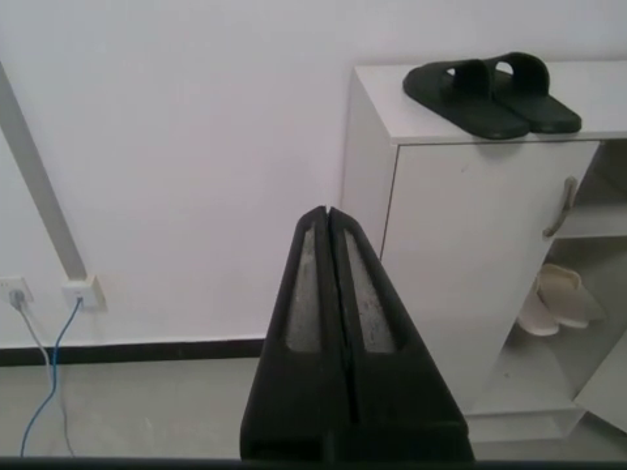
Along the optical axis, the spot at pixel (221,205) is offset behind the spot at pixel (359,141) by 189 mm.
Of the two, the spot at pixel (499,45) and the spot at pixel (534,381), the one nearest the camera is the spot at pixel (499,45).
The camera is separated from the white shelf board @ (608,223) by 790 mm.
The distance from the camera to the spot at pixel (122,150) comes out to 800 mm.
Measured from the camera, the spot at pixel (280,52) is 729 mm away.
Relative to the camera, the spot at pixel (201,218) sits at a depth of 913 mm.
